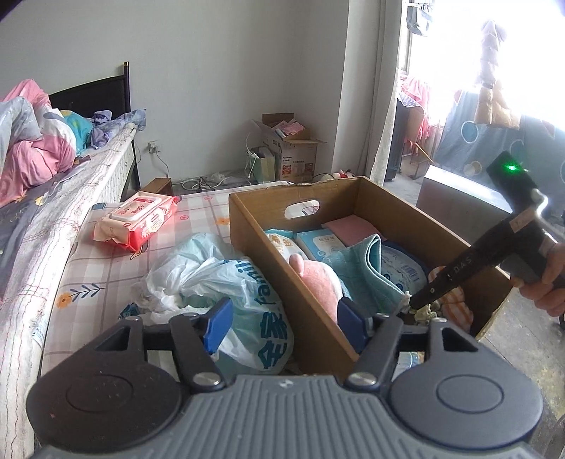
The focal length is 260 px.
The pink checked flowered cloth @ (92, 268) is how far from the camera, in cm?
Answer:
approximately 38.9 cm
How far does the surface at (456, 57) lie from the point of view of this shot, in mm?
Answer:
approximately 1531 mm
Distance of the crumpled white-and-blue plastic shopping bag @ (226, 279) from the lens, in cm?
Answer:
approximately 25.5 cm
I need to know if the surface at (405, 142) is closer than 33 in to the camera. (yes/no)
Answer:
no
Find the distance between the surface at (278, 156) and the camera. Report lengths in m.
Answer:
approximately 1.795 m
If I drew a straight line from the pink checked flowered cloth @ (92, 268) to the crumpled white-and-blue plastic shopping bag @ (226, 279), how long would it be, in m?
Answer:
approximately 0.331 m
